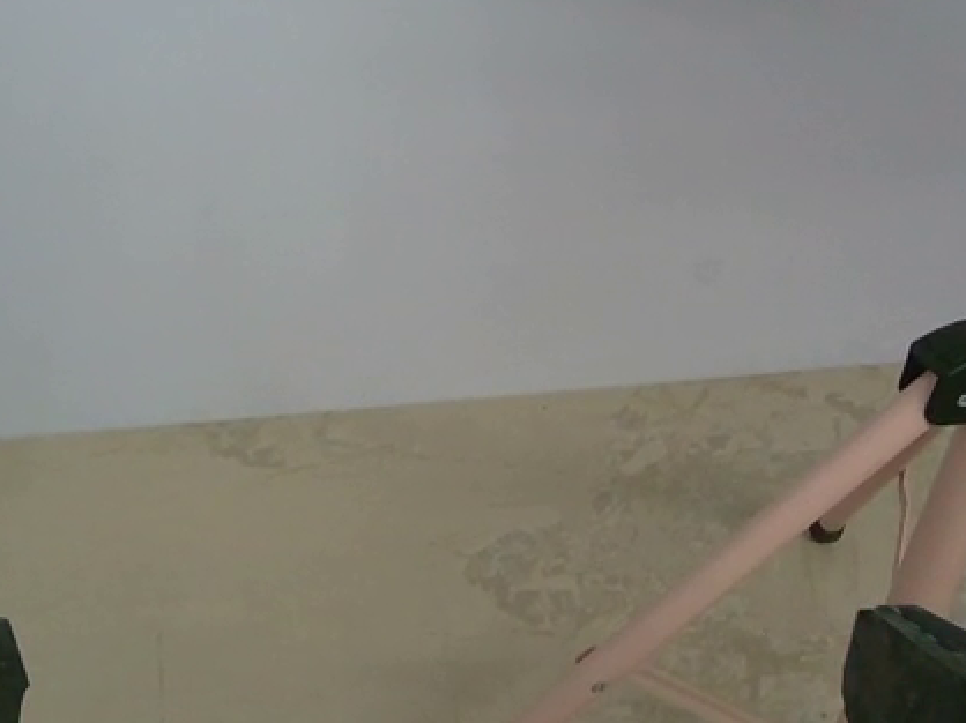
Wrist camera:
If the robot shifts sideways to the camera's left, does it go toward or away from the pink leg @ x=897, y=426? away from
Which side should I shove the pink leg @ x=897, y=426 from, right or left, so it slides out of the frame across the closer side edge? left
